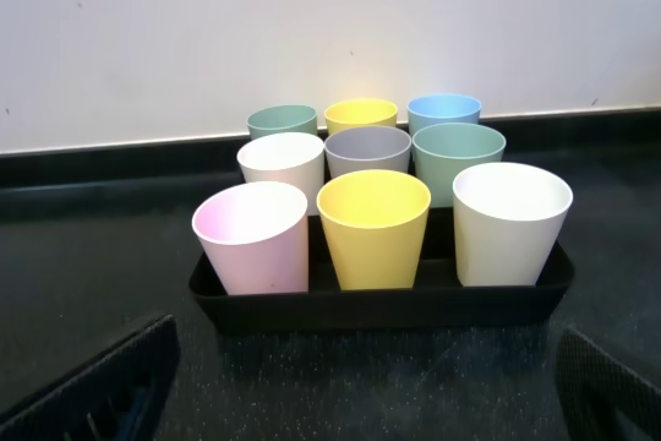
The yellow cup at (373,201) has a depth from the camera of 0.297 metres.
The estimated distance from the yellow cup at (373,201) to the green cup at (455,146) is 0.111 metres.
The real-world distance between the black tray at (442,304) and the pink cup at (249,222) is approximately 0.146 metres.
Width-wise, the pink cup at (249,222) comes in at 0.066 metres.
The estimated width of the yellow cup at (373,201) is 0.062 metres.
